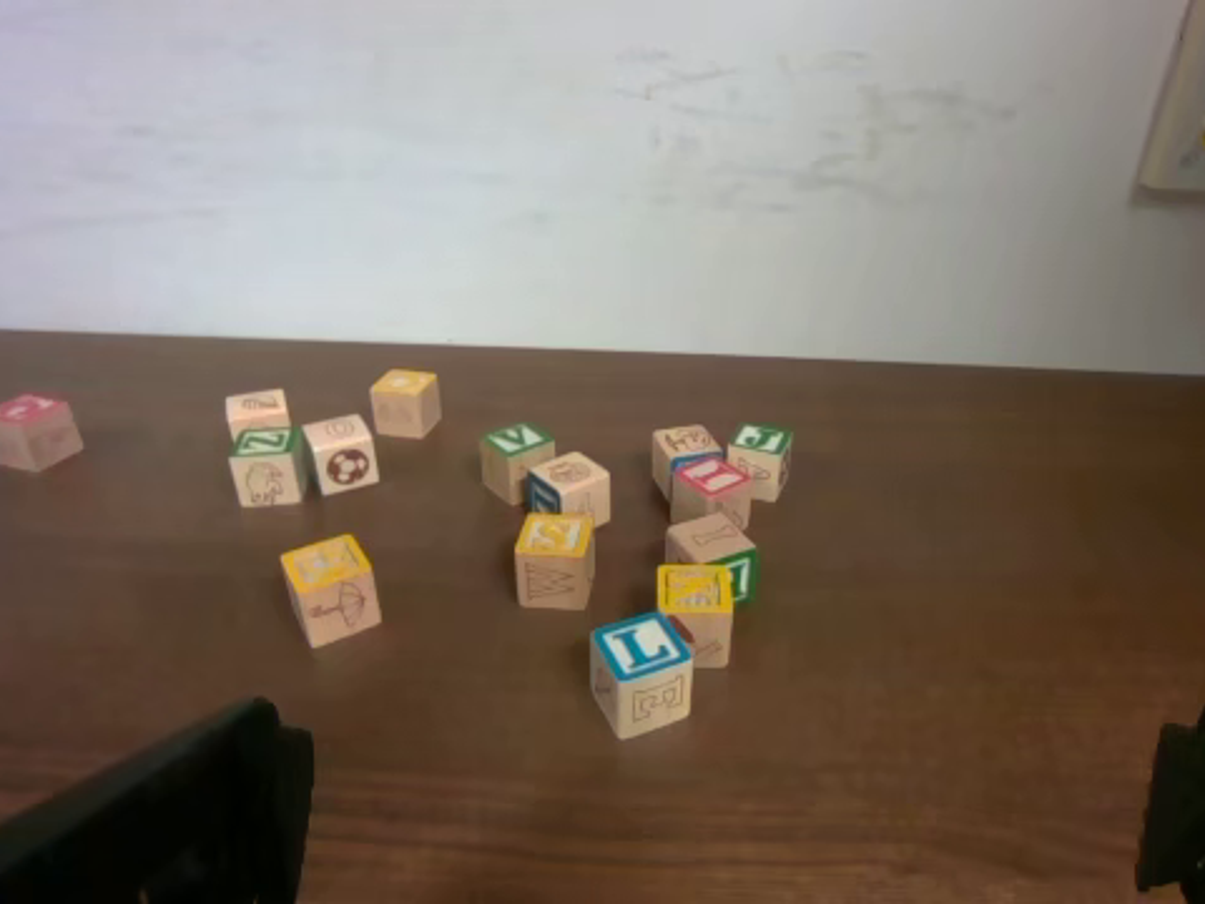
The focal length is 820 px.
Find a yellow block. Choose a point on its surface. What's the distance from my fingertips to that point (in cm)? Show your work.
Where the fingertips would meet: pixel (686, 748), depth ≈ 9.5 cm
Yellow block: pixel (691, 586), depth ≈ 33.8 cm
Ahead = object depth − fingertip depth = 33.8 − 9.5 = 24.3 cm
Right of the fingertips ≈ 0.2 cm
Down from the fingertips ≈ 2.2 cm
Straight-line distance = √(ahead² + right² + down²) = √(24.3² + 0.2² + 2.2²) = 24.4 cm
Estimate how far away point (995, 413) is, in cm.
57.0
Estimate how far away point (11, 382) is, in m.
0.534
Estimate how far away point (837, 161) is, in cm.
56.4
